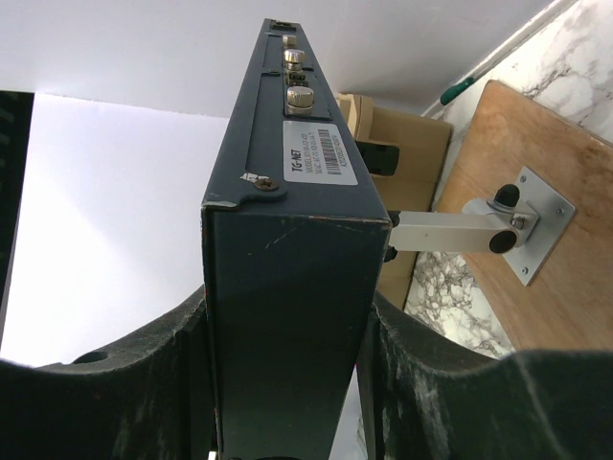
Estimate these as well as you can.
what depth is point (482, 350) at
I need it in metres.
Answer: Somewhere near 0.495 m.
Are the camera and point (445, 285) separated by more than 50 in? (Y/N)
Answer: N
